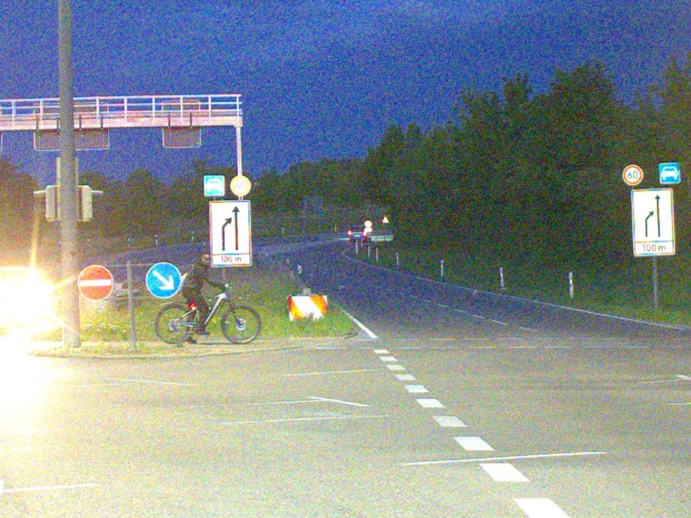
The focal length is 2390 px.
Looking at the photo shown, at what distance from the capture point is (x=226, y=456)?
63.6ft

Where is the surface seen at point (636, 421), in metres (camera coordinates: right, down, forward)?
(2.92, 1.62, 24.01)

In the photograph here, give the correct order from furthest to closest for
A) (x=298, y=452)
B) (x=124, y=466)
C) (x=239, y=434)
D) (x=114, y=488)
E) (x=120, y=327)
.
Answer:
1. (x=120, y=327)
2. (x=239, y=434)
3. (x=298, y=452)
4. (x=124, y=466)
5. (x=114, y=488)

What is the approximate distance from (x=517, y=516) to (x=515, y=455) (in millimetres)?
4921

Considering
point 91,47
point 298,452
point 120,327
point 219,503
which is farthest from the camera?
point 120,327

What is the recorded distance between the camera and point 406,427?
2287cm

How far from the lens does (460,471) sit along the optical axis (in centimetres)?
1801

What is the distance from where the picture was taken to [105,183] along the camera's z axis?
42.3 m

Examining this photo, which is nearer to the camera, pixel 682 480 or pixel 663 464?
pixel 682 480

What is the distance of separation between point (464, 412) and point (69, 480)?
850cm

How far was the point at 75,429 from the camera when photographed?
2247 centimetres

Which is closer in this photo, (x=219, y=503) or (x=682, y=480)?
(x=219, y=503)

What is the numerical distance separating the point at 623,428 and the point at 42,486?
311 inches

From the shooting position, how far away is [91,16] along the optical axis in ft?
139

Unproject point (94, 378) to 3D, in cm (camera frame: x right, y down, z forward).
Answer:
(-339, 160, 3223)

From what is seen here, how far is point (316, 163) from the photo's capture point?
240 feet

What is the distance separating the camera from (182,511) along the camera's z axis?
1495 centimetres

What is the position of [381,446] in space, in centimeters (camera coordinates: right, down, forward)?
(31, 161, 2063)

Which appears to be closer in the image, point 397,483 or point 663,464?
point 397,483

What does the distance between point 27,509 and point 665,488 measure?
4.64 metres

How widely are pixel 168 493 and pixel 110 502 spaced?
2.45ft

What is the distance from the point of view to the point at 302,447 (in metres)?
20.2

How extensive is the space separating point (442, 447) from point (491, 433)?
175cm
